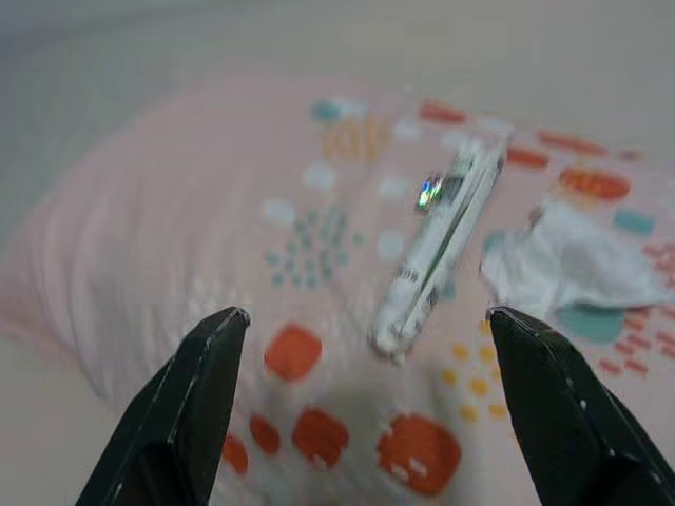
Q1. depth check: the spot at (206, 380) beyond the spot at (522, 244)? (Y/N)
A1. N.

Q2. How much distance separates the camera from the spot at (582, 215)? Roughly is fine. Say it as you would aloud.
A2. Twenty-four centimetres.

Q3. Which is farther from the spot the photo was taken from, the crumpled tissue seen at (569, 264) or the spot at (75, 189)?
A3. The spot at (75, 189).

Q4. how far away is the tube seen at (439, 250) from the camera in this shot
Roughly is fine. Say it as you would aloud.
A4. Twenty-three centimetres.

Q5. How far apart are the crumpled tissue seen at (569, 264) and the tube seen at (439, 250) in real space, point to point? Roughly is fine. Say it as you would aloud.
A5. Six centimetres.

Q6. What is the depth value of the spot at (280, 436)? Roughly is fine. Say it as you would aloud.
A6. Twenty-three centimetres.

